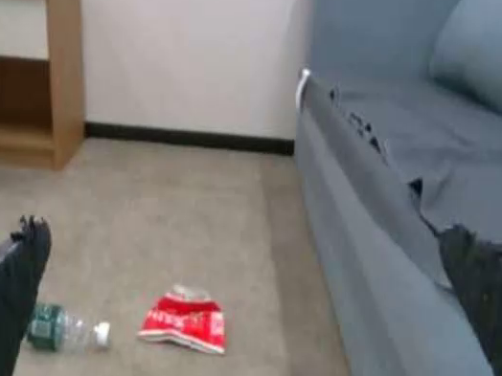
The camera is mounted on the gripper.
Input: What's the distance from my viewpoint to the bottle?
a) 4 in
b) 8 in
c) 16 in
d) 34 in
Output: d
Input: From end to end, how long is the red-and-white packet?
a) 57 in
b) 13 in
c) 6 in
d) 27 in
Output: c
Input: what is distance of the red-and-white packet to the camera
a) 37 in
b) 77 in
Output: a
